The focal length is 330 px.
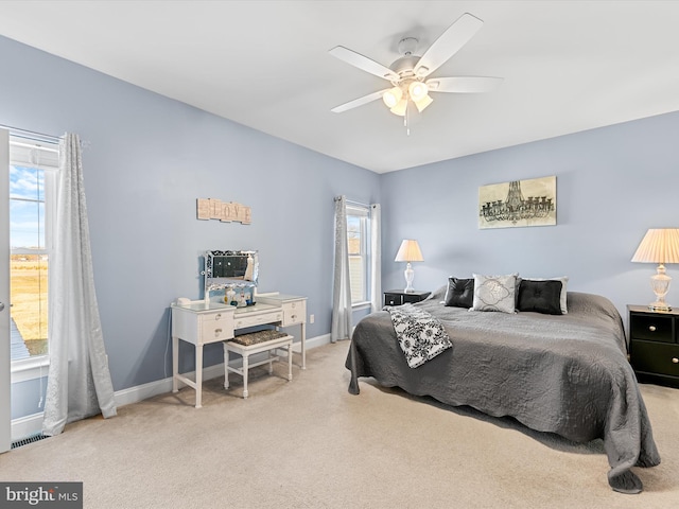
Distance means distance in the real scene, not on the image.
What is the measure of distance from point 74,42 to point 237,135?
57.9 inches

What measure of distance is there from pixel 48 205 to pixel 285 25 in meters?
2.08

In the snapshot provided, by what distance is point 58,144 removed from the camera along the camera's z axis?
2355mm

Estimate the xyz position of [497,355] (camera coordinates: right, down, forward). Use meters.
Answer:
(1.12, 0.72, 2.38)

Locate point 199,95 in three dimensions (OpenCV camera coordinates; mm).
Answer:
(-1221, -1388, 2928)

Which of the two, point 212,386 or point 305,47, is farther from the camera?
point 212,386

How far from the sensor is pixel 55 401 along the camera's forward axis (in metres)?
2.22

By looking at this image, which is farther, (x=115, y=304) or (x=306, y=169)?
(x=306, y=169)

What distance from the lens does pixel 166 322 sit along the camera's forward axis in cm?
296

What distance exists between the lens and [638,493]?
1665 millimetres

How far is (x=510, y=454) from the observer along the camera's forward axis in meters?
2.01

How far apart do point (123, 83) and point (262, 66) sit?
1.19 m

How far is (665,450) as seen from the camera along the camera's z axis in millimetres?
2035

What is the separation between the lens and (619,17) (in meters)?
1.96

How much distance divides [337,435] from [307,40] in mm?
2602

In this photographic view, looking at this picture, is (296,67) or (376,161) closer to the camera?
(296,67)

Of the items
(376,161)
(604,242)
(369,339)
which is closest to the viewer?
(369,339)

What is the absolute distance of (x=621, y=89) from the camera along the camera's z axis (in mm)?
2838

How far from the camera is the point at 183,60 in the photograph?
242 cm

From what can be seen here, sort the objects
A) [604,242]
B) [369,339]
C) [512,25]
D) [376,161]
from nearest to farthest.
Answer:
[512,25] → [369,339] → [604,242] → [376,161]

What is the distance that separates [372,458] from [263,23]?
2.68 m

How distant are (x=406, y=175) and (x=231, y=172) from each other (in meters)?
2.85

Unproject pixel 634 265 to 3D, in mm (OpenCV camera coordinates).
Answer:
(3081, 116, 3488)
